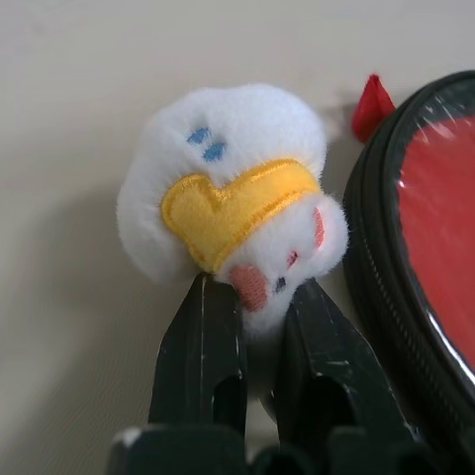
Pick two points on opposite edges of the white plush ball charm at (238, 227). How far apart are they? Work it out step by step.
True span ≈ 4.5 cm
Endpoints: (184, 278), (326, 148)
Apparent span = √((326 - 184)² + (278 - 148)²) = 193 px
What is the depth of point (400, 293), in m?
0.104
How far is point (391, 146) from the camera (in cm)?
12.7
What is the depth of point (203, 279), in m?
0.077
